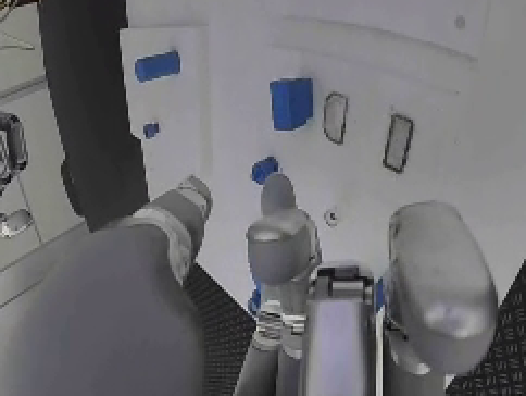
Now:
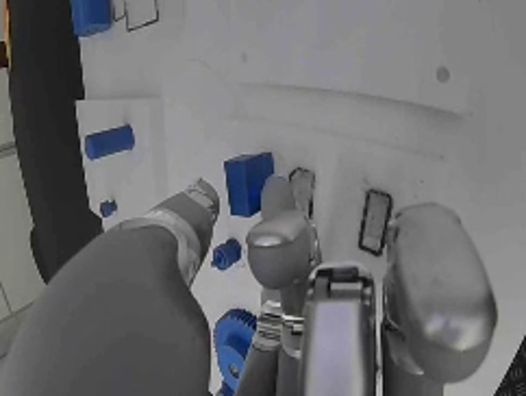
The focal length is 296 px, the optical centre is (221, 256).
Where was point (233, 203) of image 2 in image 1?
[277, 118]
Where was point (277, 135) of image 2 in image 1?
[316, 64]
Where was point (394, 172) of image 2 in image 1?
[416, 102]
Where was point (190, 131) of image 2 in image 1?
[235, 57]
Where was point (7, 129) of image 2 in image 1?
[38, 63]
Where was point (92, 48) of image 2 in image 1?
out of view
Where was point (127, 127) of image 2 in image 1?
[173, 53]
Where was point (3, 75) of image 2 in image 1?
[34, 10]
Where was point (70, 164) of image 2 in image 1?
[113, 89]
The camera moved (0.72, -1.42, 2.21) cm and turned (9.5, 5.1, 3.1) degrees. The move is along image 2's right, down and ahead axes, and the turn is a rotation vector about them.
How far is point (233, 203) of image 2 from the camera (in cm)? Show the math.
In image 1: (277, 118)
Lens distortion: too large to triangulate
Depth by eye ≈ 12.8 cm
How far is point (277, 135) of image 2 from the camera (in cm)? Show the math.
In image 1: (316, 64)
Lens distortion: too large to triangulate
Depth by eye ≈ 13.4 cm
